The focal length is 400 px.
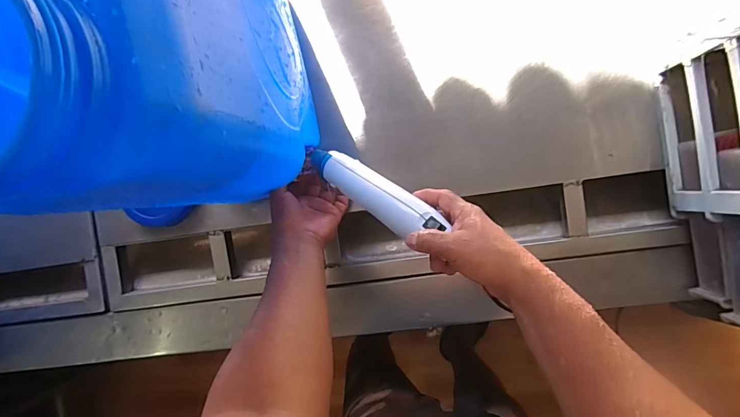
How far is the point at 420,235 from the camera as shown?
0.40 metres

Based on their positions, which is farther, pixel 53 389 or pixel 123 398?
pixel 123 398

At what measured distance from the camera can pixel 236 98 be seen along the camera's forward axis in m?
0.30

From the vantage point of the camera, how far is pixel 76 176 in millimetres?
219

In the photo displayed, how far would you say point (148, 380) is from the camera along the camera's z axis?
1400 millimetres

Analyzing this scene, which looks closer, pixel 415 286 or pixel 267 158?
pixel 267 158

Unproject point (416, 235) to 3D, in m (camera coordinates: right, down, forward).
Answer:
(0.047, 0.027, 0.403)

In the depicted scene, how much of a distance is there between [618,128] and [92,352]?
0.88 meters

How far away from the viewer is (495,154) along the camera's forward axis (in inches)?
22.67

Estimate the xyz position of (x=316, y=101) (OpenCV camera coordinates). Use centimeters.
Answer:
(-7.7, -15.5, 58.4)

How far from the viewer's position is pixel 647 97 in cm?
53.6

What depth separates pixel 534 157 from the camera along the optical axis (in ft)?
1.87

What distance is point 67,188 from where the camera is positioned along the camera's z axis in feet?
0.74

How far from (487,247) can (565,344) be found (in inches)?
3.87

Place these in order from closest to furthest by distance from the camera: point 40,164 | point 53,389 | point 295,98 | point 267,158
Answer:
point 40,164 → point 267,158 → point 295,98 → point 53,389

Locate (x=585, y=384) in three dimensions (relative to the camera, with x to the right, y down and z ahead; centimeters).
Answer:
(16.2, 13.3, 30.3)

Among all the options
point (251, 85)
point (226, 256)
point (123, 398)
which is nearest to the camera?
point (251, 85)

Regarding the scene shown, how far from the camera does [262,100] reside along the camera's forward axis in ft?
1.13

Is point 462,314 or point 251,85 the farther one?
point 462,314

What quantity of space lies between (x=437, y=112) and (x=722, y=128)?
32.5cm

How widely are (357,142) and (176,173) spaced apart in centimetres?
34.5

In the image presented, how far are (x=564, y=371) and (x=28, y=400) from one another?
1.45 meters

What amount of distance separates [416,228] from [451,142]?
0.680 feet
